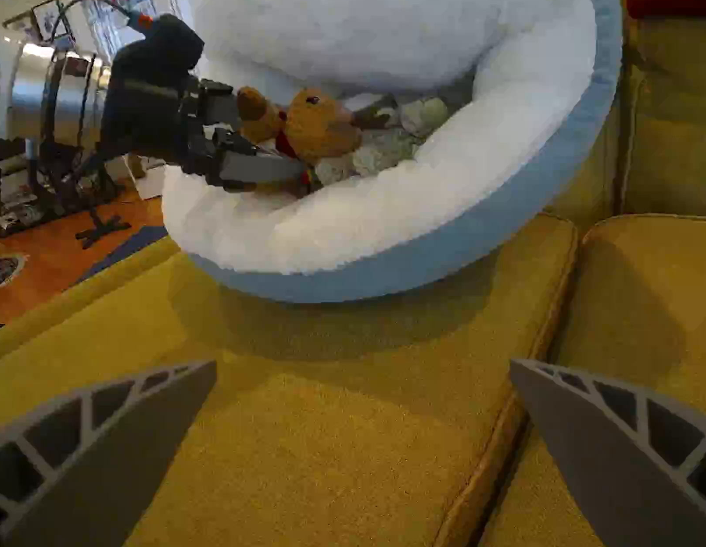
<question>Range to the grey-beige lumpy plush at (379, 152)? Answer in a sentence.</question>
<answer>The grey-beige lumpy plush at (379, 152) is at a depth of 354 mm.</answer>
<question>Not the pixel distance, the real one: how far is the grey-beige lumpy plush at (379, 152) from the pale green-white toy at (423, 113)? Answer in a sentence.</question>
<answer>The segment joining the grey-beige lumpy plush at (379, 152) and the pale green-white toy at (423, 113) has a length of 67 mm.</answer>
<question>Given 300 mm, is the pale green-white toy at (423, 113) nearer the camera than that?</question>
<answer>no</answer>
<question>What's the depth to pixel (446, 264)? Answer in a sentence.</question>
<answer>In camera coordinates, pixel (446, 264) has a depth of 315 mm.</answer>
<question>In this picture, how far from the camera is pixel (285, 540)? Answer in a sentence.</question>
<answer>Seen from the camera, pixel (285, 540) lies at a depth of 241 mm.</answer>
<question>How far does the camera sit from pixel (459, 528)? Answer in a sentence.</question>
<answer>Along the camera's viewing axis, pixel (459, 528) is 258 mm out.</answer>
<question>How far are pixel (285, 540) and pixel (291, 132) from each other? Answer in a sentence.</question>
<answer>The straight-line distance between pixel (285, 540) and pixel (291, 132) is 310 mm.</answer>
